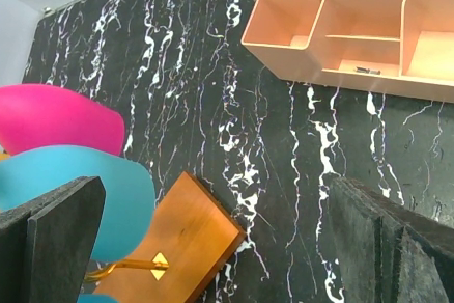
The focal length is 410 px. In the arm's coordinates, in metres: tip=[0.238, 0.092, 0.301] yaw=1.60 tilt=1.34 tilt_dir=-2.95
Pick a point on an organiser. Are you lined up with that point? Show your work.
Organiser: pixel (335, 25)
Spot straight below the gripper: (399, 261)
Error right in the picture ≈ -0.011 m
Error up in the picture ≈ 0.228 m
Picture right, in the arm's axes = (cos(yaw), sin(yaw)) = (cos(1.60), sin(1.60)) = (-0.029, 1.000)
Picture up, in the arm's axes = (-sin(yaw), cos(yaw)) = (-1.000, -0.029)
Move = error right · picture right + error up · picture up = -0.011 · (-0.029, 1.000) + 0.228 · (-1.000, -0.029) = (-0.228, -0.018) m
Target = tip + move = (0.238, 0.092) + (-0.228, -0.018) = (0.010, 0.074) m
Distance to move = √((-0.228)² + (-0.018)²) = 0.229 m
Lined up (within 0.02 m)? 0.229 ≥ 0.02, so no
